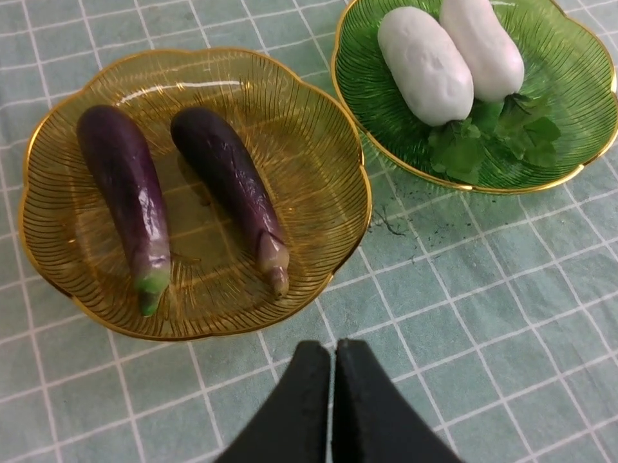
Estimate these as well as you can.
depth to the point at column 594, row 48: 51.8 centimetres.
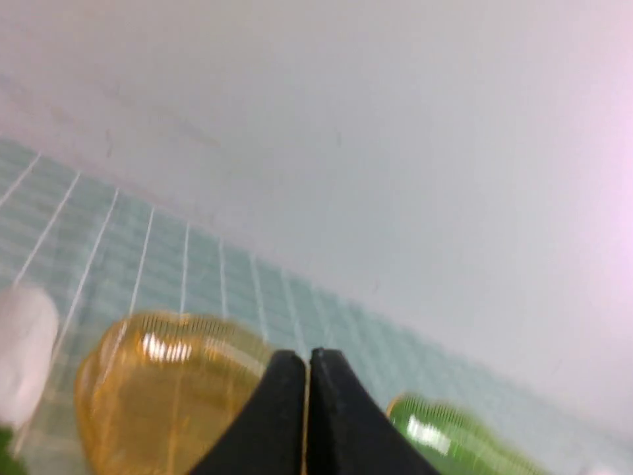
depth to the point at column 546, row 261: 86.0 centimetres.
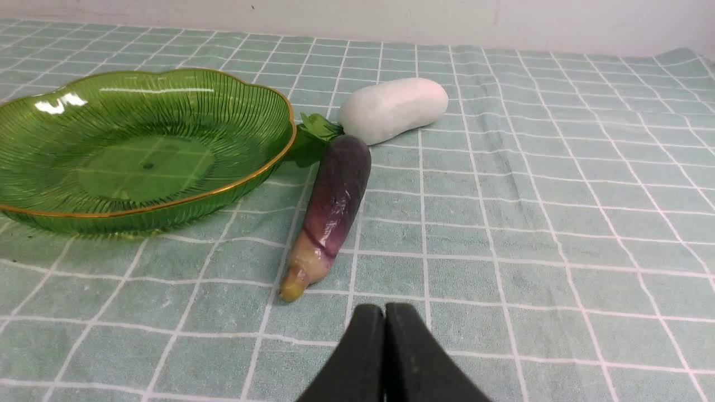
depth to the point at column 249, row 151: 44.8 centimetres.
